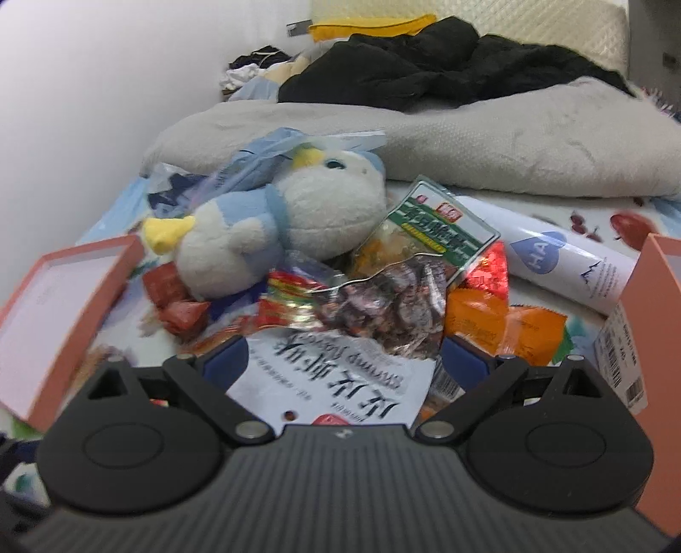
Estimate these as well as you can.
Euclidean distance the spot at (364,123) to the white tube near (566,264): 0.355 m
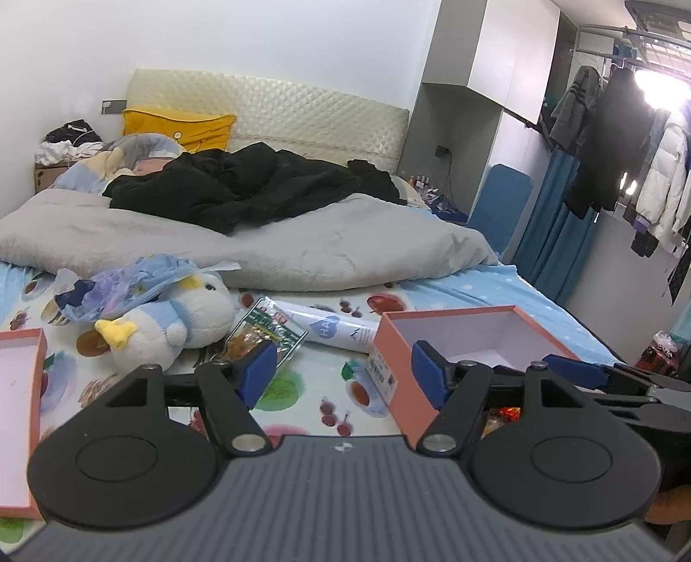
Euclidean distance the plush duck near (182,316) to the white tube near (333,329): 0.252 m
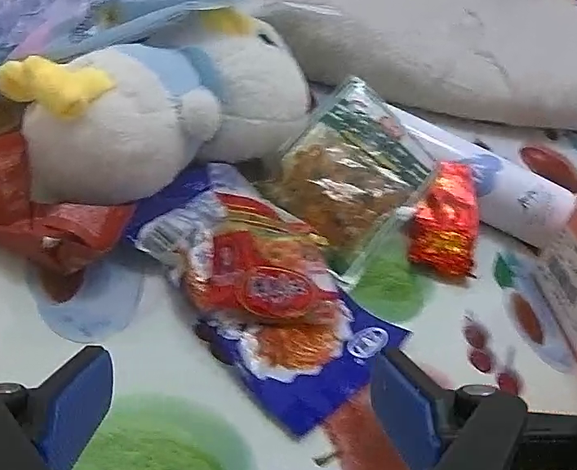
Euclidean distance the blue snack packet near (310,358) to the spot at (30,113): 0.222 m
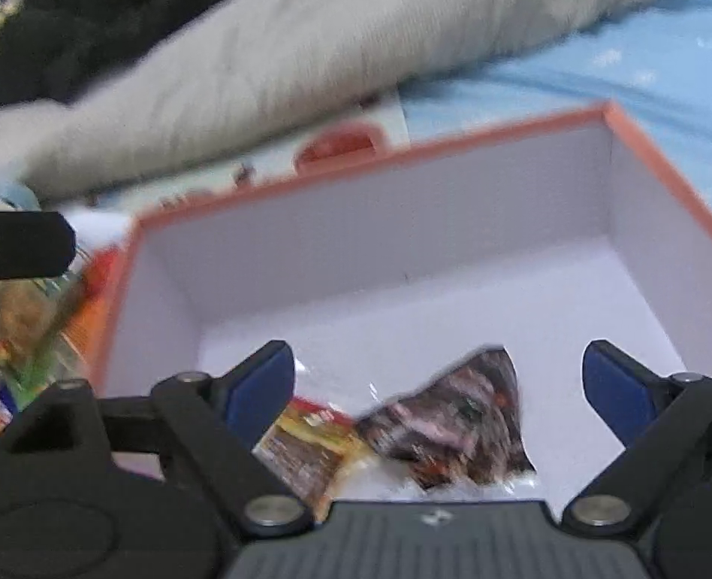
Euclidean distance the spot at (514,453) to the spot at (489,9): 0.470 m
